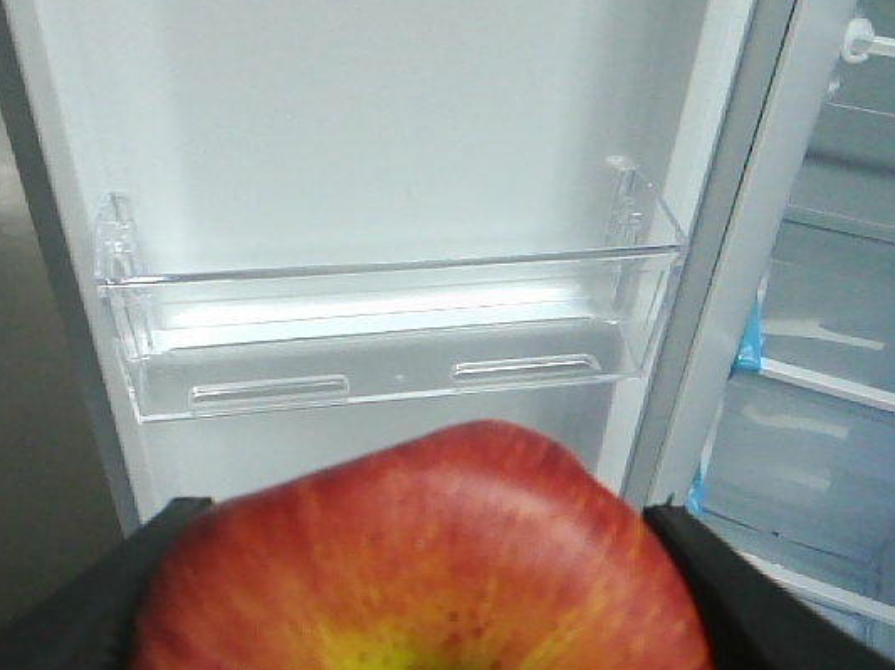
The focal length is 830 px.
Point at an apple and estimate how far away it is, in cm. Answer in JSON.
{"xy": [437, 608], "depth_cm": 8.2}
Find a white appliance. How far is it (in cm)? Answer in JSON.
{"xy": [351, 217], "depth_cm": 44.8}
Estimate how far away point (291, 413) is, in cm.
53.5
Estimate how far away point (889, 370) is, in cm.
108.1
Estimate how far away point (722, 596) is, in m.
0.091
